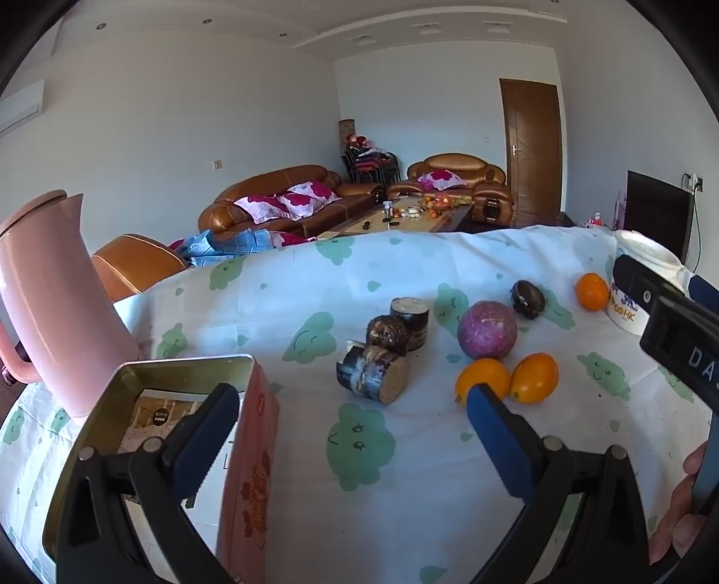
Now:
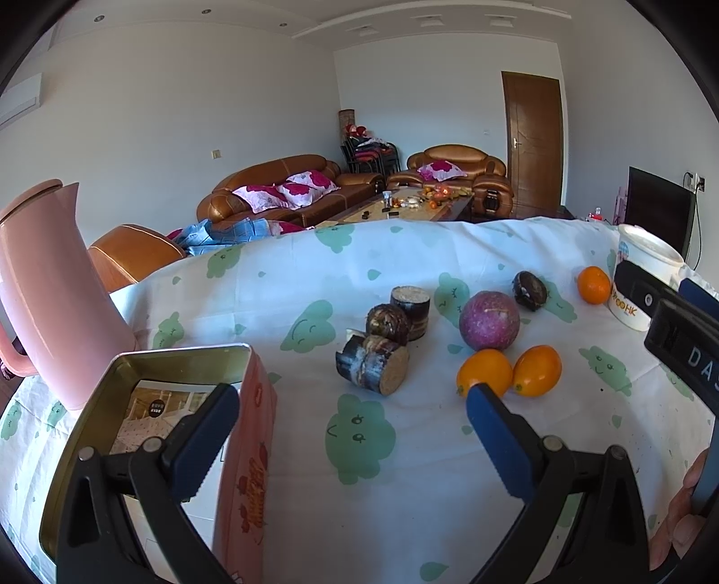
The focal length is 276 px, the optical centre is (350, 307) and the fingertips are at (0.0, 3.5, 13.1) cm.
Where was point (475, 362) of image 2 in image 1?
[473, 371]
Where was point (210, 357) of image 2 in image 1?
[214, 367]
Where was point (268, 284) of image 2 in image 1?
[269, 295]
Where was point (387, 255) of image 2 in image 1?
[386, 266]
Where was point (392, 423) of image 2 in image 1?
[392, 431]
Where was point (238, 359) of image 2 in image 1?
[241, 369]
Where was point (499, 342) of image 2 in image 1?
[497, 351]
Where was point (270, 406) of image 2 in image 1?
[272, 415]
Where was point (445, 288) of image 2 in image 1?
[444, 298]
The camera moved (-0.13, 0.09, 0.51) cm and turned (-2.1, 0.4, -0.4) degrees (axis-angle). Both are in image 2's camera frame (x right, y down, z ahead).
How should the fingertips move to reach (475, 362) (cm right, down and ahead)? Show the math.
In image 1: (473, 371)
Lens distortion: small
Without the rotation = (473, 371) rotated by (2.1, -0.4, 0.4) degrees = (469, 361)
Parallax in x = 469 − 475 = -6 px, too small to triangulate
Depth ≈ 16.4 cm
Right of the camera ≈ 8.1 cm
Down from the camera ≈ 3.6 cm
Offset = (right, down, depth) − fingertips = (8.1, 3.6, 16.4) − (0.0, 3.5, 13.1) = (8.1, 0.1, 3.3) cm
If I closed now, would that point be between the fingertips? no
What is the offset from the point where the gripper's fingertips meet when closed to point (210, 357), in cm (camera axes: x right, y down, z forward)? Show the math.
In image 1: (214, 367)
Lens distortion: too large to triangulate
Depth ≈ 18.4 cm
Right of the camera ≈ -10.4 cm
Down from the camera ≈ 3.7 cm
Offset = (right, down, depth) − fingertips = (-10.4, 3.7, 18.4) − (0.0, 3.5, 13.1) = (-10.4, 0.2, 5.3) cm
If I closed now, would that point be between the fingertips? no
